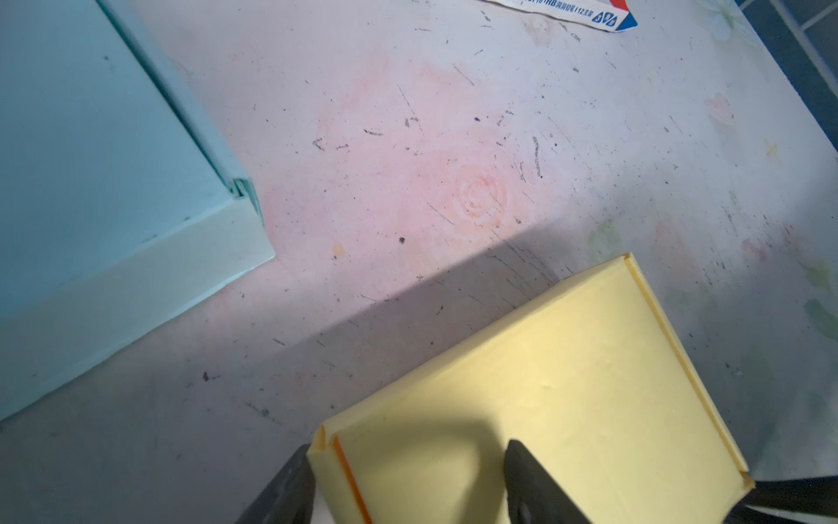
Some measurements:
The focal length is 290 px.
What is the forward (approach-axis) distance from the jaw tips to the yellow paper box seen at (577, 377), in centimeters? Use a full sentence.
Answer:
Ignoring sideways offset, the yellow paper box seen at (577, 377) is ahead of the fingertips along the approach axis by 2.4cm.
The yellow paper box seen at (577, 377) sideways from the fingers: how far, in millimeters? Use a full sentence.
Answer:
The lateral shift required before the jaws line up with the yellow paper box seen at (577, 377) is 67mm right.
